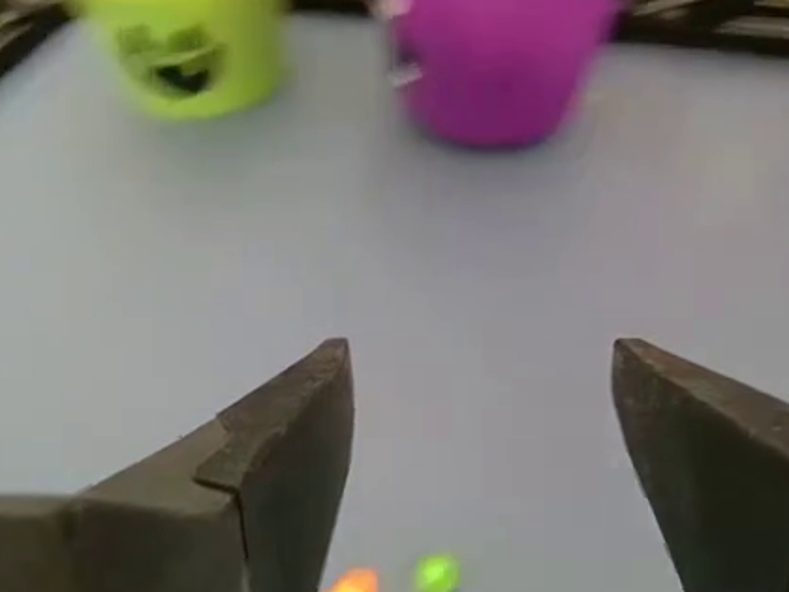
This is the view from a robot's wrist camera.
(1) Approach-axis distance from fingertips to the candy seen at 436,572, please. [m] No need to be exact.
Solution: 0.07m.
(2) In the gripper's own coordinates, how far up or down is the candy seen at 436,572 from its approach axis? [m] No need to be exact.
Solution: 0.11m down.
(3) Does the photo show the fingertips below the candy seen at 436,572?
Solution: No.
